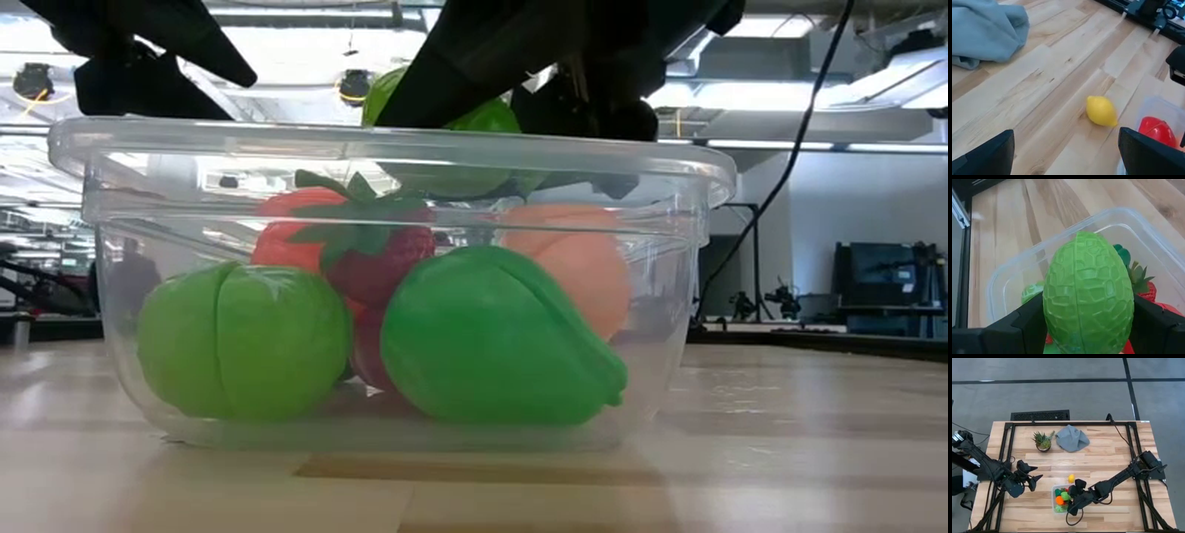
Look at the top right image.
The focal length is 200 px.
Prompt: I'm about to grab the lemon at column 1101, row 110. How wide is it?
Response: 4.9 cm

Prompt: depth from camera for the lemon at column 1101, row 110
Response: 31.5 cm

